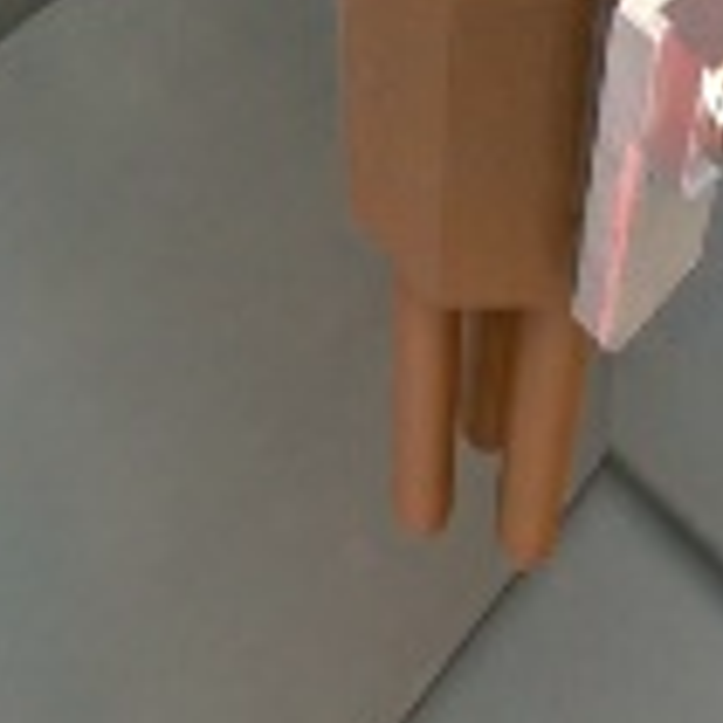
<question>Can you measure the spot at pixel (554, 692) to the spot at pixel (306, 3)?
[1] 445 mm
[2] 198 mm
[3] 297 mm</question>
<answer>[2]</answer>
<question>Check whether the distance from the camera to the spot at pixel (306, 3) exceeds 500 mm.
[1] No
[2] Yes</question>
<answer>[1]</answer>
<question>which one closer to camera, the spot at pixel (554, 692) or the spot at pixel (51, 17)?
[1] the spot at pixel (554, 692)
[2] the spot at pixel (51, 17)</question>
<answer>[2]</answer>
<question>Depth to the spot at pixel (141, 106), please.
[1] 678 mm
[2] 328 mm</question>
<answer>[2]</answer>
